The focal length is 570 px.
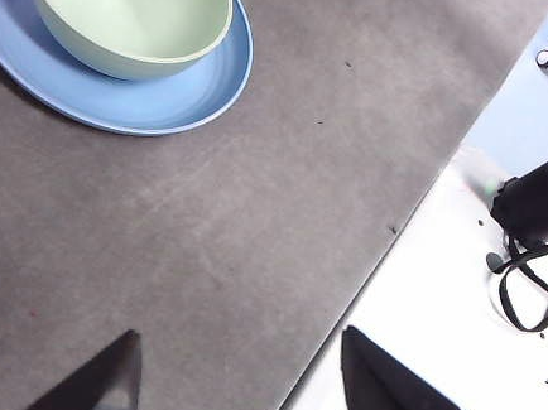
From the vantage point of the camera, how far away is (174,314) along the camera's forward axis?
1.154ft

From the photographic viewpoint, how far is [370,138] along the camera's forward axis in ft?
1.647

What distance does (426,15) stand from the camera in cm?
62.0

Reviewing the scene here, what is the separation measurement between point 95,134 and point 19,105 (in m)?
0.049

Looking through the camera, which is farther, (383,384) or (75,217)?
(75,217)

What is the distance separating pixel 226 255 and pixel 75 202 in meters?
0.105

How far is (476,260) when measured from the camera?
0.500 metres

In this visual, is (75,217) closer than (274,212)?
Yes

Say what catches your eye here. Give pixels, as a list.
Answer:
- black cable (533,284)

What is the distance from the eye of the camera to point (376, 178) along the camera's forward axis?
485mm

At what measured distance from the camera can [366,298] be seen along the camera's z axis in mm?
428

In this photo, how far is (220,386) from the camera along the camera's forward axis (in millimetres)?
347

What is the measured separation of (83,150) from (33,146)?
0.101 ft

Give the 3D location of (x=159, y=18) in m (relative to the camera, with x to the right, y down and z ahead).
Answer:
(-0.089, -0.145, 0.442)

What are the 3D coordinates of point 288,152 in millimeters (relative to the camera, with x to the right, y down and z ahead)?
(11, -42, 452)

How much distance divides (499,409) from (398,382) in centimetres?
39.9

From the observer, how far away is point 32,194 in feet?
1.112

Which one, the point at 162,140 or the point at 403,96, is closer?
the point at 162,140
